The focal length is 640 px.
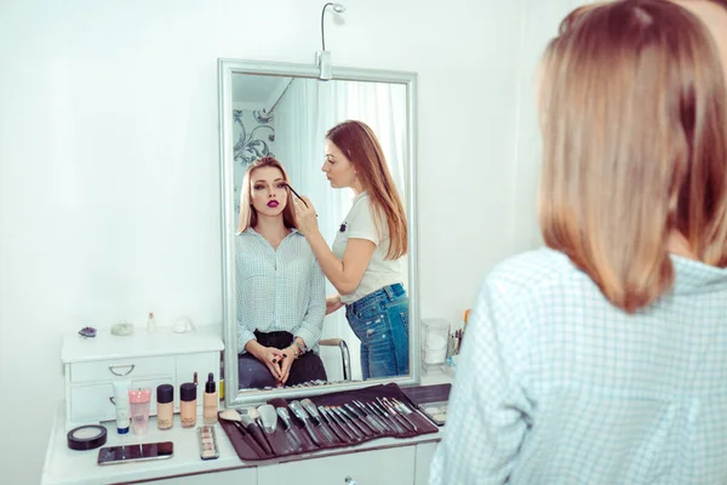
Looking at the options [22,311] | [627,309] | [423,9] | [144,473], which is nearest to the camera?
[627,309]

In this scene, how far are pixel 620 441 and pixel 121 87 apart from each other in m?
1.33

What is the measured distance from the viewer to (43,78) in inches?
57.7

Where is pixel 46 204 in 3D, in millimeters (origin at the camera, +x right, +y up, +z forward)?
(-744, 90, 1492)

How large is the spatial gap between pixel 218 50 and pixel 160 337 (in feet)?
2.36

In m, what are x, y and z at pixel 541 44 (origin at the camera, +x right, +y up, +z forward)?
(0.51, 0.57, 1.82)

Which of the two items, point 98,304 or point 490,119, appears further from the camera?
point 490,119

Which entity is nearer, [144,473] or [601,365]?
[601,365]

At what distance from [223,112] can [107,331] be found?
1.98ft

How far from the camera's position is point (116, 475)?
120cm

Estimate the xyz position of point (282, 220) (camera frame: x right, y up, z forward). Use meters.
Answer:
(-0.20, 0.06, 1.59)

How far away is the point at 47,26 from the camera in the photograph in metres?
1.46

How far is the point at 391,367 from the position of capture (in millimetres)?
1711

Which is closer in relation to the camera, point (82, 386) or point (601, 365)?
point (601, 365)

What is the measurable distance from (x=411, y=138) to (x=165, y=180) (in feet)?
2.12

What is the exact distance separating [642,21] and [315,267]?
3.59ft

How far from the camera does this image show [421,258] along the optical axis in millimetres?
1841

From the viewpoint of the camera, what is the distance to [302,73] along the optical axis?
160cm

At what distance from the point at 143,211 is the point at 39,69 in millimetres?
394

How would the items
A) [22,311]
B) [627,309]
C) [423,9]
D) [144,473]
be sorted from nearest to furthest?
[627,309] → [144,473] → [22,311] → [423,9]

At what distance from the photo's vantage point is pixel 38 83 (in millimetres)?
1464

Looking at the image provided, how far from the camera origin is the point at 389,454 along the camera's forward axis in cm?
140

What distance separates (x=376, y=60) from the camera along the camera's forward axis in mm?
1736
